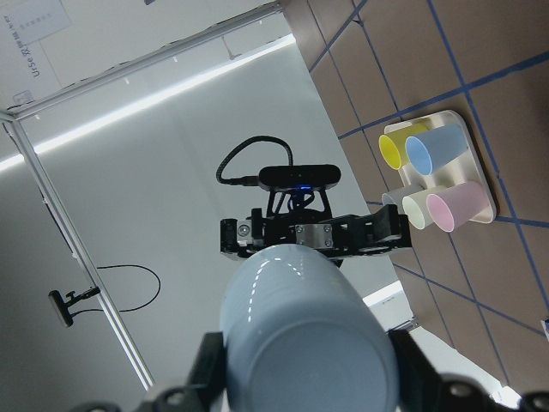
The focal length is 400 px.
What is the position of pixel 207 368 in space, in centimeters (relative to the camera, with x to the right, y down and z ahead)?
(-2.2, 5.1, 12.6)

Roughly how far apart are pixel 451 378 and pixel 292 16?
1.291 metres

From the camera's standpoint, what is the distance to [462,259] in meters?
0.900

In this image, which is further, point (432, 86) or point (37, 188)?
point (37, 188)

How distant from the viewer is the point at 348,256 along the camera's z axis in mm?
329

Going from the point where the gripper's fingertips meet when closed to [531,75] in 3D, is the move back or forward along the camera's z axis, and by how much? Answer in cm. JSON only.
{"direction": "forward", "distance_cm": 34.9}

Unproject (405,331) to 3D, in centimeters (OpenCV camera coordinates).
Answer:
(4.8, 4.6, 14.8)

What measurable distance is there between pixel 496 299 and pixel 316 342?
2.815ft

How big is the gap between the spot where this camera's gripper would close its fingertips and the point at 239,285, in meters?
0.038

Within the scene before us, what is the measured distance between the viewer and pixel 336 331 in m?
0.125

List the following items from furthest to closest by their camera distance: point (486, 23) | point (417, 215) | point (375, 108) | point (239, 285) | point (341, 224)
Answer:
point (375, 108) > point (417, 215) > point (486, 23) > point (341, 224) > point (239, 285)

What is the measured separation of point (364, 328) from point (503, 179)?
2.076 ft

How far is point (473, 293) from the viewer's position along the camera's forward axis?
0.925 meters

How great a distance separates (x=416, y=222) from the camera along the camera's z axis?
84.0cm

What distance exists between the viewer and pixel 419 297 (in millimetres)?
1282

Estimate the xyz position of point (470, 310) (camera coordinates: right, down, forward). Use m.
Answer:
(0.474, 0.255, 0.973)

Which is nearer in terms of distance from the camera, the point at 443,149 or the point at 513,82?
the point at 513,82

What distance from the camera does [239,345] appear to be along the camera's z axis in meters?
0.128

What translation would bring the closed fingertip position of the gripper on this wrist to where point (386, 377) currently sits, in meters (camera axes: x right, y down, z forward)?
(0.023, -0.003, -0.033)

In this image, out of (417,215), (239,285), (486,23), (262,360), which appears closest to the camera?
(262,360)

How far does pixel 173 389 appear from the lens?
110 millimetres

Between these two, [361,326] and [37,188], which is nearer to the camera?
[361,326]

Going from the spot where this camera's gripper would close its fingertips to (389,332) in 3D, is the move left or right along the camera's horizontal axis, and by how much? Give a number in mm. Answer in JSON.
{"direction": "right", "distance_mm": 31}

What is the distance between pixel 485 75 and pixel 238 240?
1.609ft

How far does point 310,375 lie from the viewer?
12.5cm

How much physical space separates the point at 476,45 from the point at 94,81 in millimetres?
1130

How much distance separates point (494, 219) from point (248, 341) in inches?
28.21
